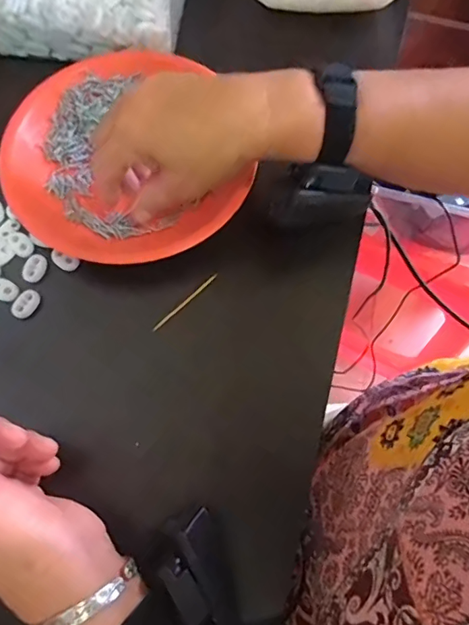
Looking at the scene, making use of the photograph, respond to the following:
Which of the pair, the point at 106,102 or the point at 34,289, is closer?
the point at 34,289

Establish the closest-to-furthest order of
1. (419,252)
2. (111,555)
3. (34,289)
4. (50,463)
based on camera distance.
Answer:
(111,555) < (50,463) < (34,289) < (419,252)

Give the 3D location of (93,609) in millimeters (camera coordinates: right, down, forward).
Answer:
(-66, 140, 229)

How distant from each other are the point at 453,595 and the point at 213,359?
24.0cm

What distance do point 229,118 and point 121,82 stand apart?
16.6 centimetres

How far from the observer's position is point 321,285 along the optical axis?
401 mm

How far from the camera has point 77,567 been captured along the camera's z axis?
0.773 feet

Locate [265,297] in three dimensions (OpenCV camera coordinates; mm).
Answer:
(26, -13, 407)

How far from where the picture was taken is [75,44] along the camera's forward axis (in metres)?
0.423

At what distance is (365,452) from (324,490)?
2.65 inches

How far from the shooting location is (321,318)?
40.4cm

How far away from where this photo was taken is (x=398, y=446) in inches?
11.49

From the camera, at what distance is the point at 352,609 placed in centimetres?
27.1

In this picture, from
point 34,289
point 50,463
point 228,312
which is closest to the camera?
point 50,463

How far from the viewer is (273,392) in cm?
40.7

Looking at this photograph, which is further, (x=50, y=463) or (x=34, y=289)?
(x=34, y=289)

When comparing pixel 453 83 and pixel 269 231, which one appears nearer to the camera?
pixel 453 83

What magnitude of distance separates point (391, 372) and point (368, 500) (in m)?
0.686

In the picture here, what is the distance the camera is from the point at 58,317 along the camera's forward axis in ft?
1.206

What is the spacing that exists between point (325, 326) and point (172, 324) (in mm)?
127

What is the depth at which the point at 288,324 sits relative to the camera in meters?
0.409

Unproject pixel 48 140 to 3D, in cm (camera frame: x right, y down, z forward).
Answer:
(-15.3, -14.1, 40.0)

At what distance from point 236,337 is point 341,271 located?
103 millimetres
